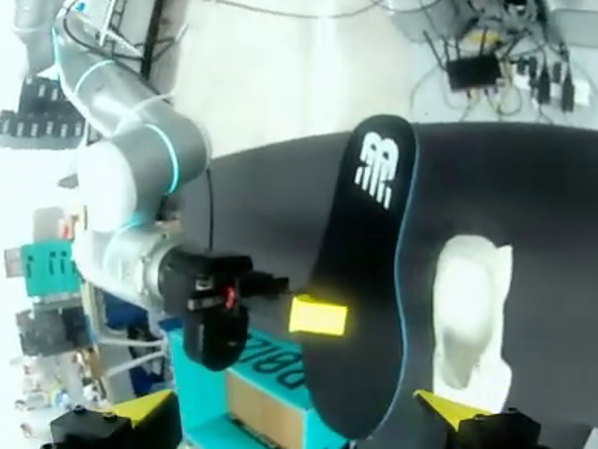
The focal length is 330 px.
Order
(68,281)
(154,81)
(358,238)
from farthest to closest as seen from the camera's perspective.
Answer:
(154,81) > (68,281) > (358,238)

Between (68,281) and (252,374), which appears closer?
(252,374)

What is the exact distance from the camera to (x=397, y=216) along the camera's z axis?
21.9cm

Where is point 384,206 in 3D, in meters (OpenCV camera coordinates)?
(0.061, -0.014, 0.227)

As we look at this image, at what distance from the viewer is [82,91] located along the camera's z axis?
349 mm

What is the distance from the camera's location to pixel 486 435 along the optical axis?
52mm

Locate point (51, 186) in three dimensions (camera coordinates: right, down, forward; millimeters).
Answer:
(-2154, -432, 2228)

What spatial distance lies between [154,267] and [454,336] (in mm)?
342

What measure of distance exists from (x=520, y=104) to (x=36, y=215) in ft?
10.688

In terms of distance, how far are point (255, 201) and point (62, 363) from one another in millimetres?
2947

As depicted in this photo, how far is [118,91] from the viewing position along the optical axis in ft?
1.176

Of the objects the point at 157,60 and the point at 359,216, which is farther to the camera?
the point at 157,60

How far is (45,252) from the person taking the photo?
1.995m

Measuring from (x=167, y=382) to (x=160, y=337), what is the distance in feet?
1.400

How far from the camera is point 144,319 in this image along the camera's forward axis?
255.3 cm

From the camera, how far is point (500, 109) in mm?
882

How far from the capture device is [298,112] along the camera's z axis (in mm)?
1619
